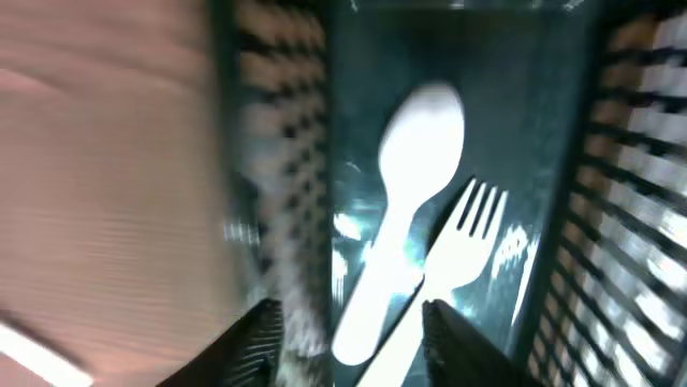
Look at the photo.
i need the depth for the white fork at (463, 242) ~0.173 m
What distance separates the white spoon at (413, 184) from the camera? ~0.165 m
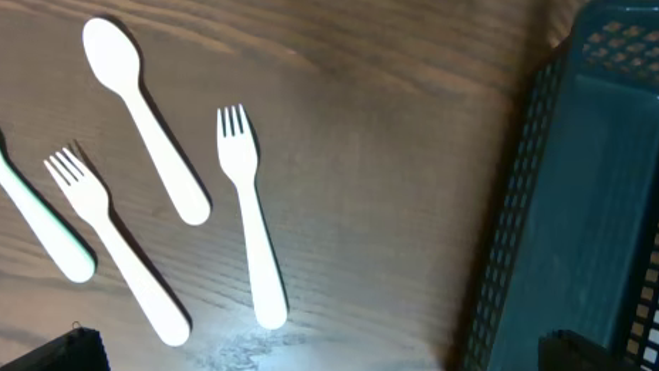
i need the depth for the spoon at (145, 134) ~0.325 m
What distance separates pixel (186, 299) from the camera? ~0.328 m
